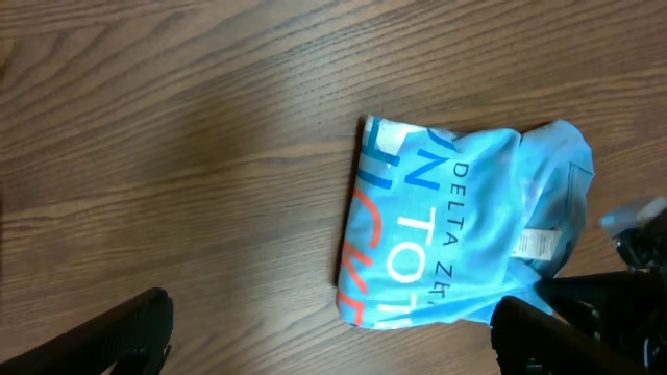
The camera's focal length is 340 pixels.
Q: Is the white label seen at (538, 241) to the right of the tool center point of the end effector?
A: yes
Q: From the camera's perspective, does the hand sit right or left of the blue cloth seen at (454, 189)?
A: left
